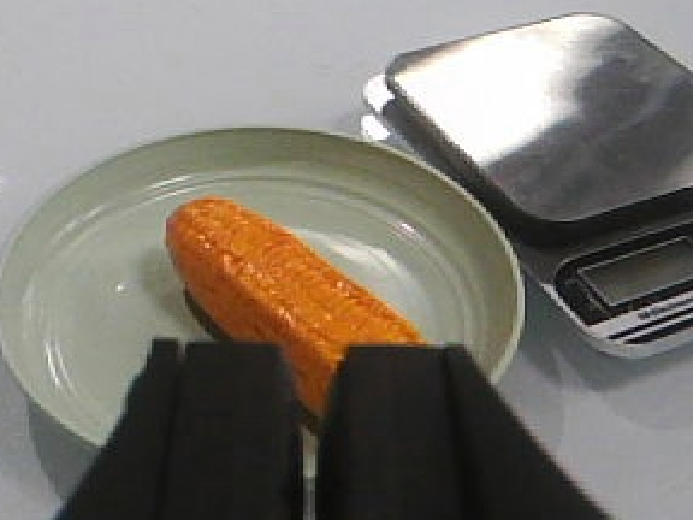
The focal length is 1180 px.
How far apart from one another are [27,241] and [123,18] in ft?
0.77

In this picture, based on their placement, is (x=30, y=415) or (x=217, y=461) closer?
(x=217, y=461)

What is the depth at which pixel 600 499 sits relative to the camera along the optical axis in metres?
0.41

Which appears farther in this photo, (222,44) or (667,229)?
(222,44)

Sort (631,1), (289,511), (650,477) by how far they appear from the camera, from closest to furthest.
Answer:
(289,511)
(650,477)
(631,1)

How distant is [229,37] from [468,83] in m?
0.16

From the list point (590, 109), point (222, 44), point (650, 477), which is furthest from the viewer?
point (222, 44)

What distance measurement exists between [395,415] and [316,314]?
0.989 ft

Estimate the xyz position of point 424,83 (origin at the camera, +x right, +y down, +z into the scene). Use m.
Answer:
(0.036, -0.081, 0.538)

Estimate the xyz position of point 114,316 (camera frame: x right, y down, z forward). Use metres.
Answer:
(-0.089, 0.022, 0.454)

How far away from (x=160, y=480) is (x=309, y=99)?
0.51 metres

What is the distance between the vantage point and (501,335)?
1.422 ft

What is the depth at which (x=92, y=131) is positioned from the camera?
1.858 ft

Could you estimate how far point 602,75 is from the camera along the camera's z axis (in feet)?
1.81

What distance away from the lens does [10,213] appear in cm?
51.4

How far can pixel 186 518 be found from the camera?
8.9 centimetres

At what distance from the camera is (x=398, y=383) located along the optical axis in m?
0.11

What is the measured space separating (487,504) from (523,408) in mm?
358

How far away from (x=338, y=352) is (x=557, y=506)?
308 mm

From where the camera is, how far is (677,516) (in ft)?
1.34

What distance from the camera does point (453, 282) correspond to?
474 mm

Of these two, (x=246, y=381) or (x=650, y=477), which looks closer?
(x=246, y=381)

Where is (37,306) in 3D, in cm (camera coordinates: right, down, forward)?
(-11.6, 1.8, 44.5)
